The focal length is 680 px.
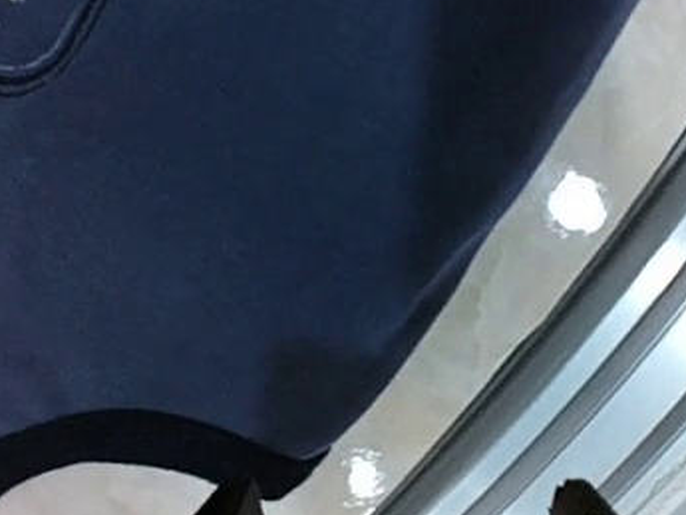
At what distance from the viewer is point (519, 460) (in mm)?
174

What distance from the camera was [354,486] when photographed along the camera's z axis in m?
0.177

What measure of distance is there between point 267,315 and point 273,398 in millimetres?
23

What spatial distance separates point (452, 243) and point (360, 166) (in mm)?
27

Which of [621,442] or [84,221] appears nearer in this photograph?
[84,221]

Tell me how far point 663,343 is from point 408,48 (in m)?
0.100

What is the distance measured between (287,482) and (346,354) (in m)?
0.044

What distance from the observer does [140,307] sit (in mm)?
152

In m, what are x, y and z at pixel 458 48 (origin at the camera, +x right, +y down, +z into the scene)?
(0.023, -0.042, 0.132)

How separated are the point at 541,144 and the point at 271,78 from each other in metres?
0.059

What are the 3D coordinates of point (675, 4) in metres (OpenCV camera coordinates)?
(0.073, -0.055, 0.129)

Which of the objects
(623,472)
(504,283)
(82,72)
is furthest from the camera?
(623,472)

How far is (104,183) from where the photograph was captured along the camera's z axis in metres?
0.140

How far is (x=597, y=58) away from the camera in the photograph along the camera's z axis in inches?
5.22

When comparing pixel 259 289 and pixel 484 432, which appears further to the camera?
pixel 484 432

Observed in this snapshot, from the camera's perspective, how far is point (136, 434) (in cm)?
16.5

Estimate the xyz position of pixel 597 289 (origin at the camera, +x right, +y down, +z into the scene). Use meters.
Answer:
(0.061, 0.009, 0.155)

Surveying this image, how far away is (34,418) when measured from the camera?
0.164 m

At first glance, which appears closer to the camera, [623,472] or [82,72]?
[82,72]

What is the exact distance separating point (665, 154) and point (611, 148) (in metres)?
0.014

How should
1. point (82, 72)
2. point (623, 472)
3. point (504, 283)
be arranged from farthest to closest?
point (623, 472) > point (504, 283) > point (82, 72)

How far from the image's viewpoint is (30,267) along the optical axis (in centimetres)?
14.8

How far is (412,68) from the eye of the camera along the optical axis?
133mm
